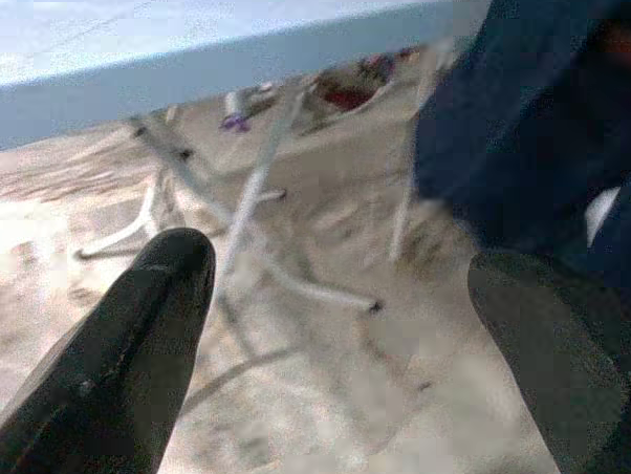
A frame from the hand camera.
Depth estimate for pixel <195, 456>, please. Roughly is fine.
approximately 0.78m
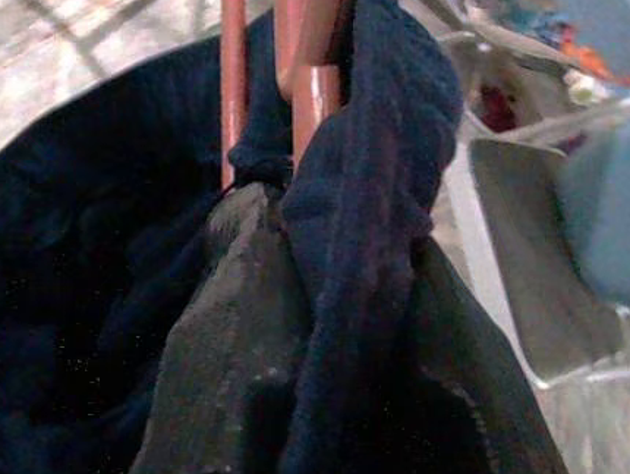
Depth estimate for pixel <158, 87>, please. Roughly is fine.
approximately 0.18m
